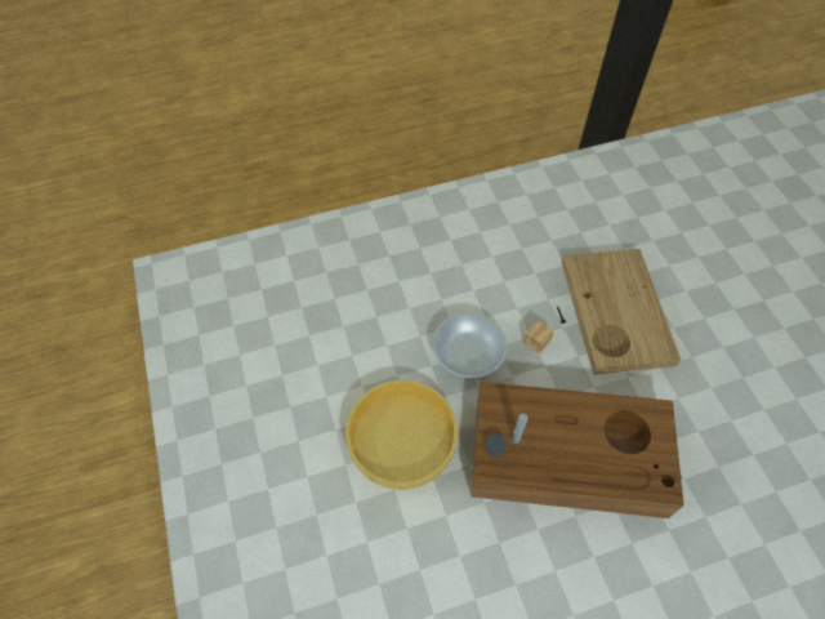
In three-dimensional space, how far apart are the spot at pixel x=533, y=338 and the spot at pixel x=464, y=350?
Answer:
about 9 cm
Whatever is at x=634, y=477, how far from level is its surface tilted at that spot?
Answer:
about 0°
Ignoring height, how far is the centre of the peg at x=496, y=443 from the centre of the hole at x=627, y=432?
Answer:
about 15 cm
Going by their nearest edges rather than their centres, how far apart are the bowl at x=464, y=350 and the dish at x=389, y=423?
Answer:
about 3 cm
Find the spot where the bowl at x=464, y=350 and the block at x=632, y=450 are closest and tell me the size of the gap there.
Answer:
about 2 cm
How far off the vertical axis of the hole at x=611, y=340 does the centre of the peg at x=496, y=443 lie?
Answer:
about 22 cm
